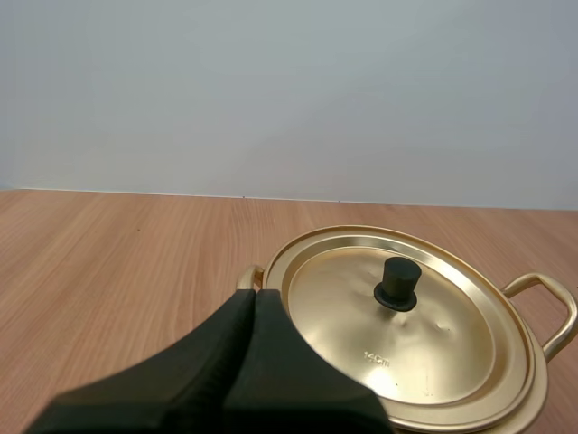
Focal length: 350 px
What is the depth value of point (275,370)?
0.065 metres, roughly.
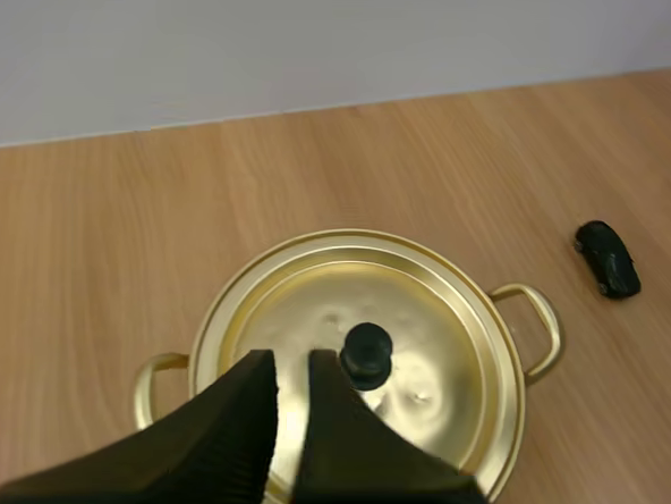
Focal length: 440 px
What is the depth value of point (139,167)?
0.379 metres, roughly.
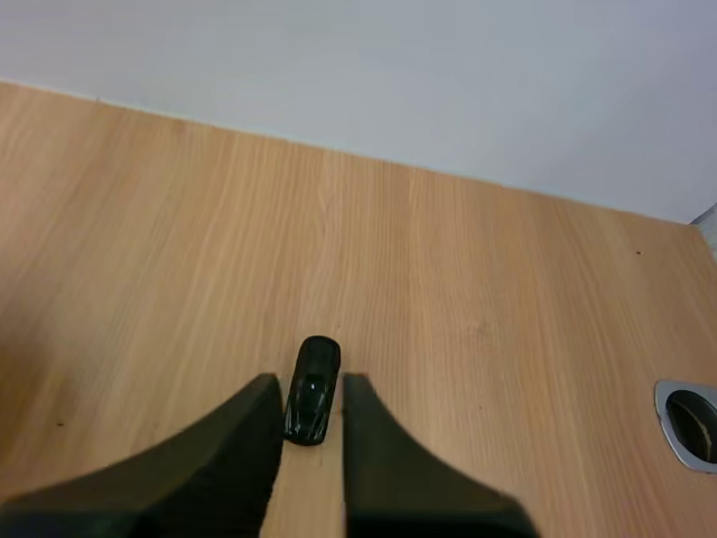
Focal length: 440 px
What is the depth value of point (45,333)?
0.265 metres, roughly.
